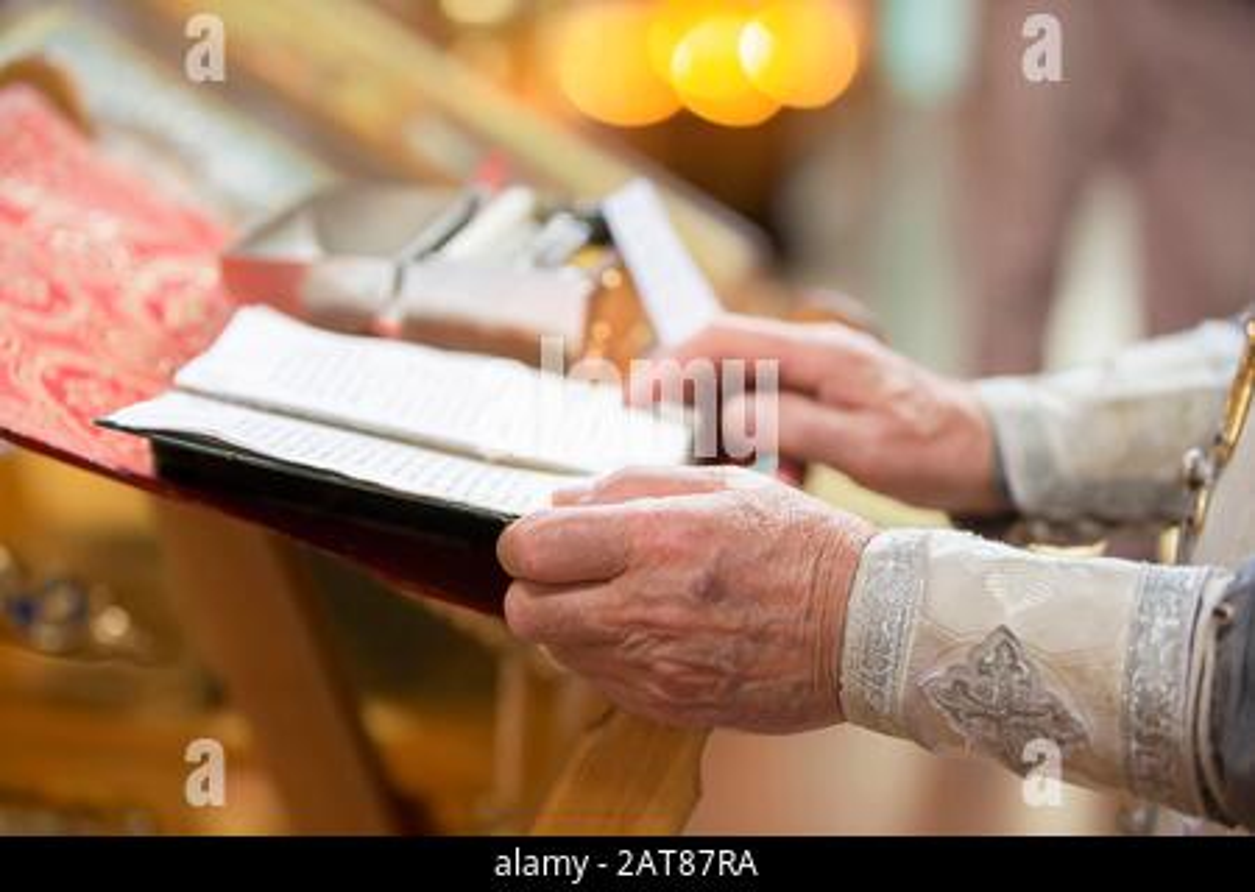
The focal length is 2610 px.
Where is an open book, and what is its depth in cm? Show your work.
Location: (391, 425)
Edge pixels: (101, 419), (687, 452)
Size in the image = √((687 − 101)² + (452 − 419)²) = 587 px
True size ≈ 20.3 cm
Depth = focal length × true size / size in the image = 2610 × 20.3 / 587 = 90.3 cm
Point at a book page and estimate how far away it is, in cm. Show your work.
Location: (433, 397)
Edge pixels: (182, 369), (684, 447)
Size in the image = √((684 − 182)² + (447 − 369)²) = 508 px
True size ≈ 18.2 cm
Depth = focal length × true size / size in the image = 2610 × 18.2 / 508 = 93.5 cm
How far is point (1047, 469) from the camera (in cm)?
106.1
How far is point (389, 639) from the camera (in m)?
1.321
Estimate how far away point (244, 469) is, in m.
0.839
